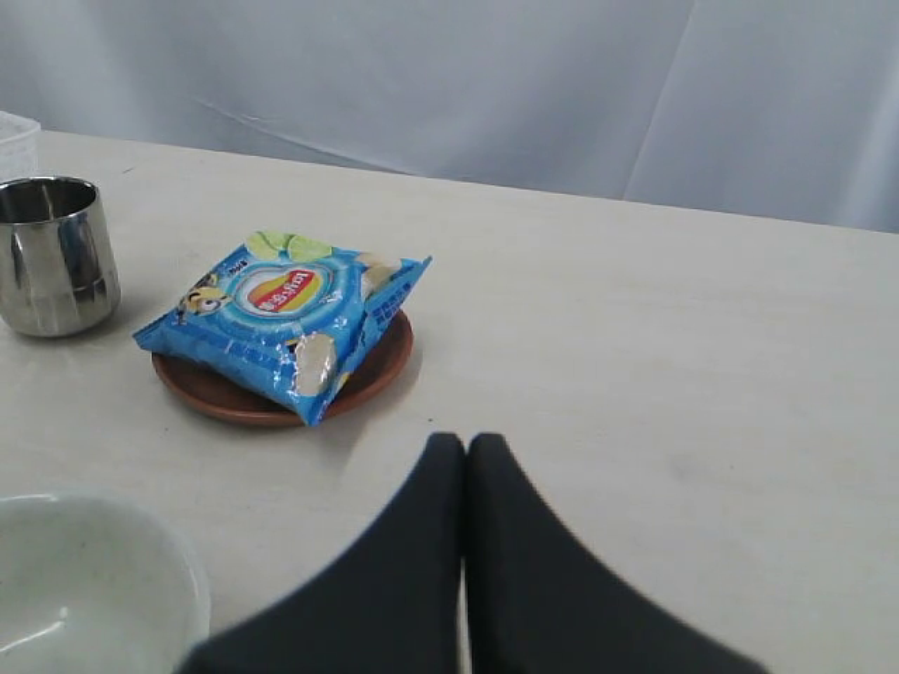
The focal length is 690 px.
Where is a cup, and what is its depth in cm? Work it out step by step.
Position in the image: (55, 256)
Opposite edges: (60, 176), (60, 337)
Size in the image = 337 - 176 = 161 px
Actual size: about 10.5 cm
Depth = focal length * actual size / size in the image = 690 * 10.5 / 161 = 45.0 cm
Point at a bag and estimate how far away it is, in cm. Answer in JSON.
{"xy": [283, 323], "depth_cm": 38.4}
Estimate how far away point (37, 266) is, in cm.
40.9
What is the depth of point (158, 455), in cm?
36.6
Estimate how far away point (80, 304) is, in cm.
43.4
